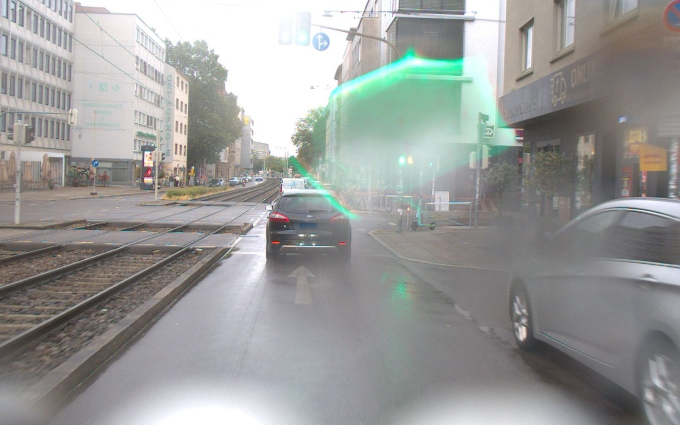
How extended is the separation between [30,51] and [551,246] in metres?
74.7

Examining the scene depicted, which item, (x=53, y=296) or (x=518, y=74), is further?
(x=518, y=74)

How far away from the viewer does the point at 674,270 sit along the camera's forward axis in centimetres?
461

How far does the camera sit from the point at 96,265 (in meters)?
14.8

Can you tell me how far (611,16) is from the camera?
1574cm

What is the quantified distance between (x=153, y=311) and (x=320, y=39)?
16490 mm

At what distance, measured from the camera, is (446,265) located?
14.9m

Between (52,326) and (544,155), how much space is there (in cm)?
1453

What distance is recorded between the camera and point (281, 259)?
15.1m

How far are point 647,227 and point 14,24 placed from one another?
236ft

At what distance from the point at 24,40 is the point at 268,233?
6450 centimetres

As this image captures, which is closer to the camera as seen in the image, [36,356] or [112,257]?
[36,356]

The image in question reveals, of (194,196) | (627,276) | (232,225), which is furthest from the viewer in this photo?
(194,196)

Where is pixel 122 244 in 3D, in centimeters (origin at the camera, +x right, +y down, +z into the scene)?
(-545, 75, 1798)

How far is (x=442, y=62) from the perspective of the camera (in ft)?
135

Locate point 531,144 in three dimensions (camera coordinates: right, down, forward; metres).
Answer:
(6.25, -2.11, 23.67)

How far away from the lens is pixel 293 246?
14088 mm

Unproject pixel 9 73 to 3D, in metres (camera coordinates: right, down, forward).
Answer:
(-30.64, -12.31, 65.98)

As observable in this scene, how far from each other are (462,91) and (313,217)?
1141 inches

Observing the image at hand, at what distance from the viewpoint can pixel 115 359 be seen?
6436 mm

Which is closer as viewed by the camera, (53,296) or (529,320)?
(529,320)

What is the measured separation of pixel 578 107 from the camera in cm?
1781

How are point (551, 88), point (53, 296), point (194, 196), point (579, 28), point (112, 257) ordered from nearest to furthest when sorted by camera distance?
point (53, 296) → point (112, 257) → point (579, 28) → point (551, 88) → point (194, 196)
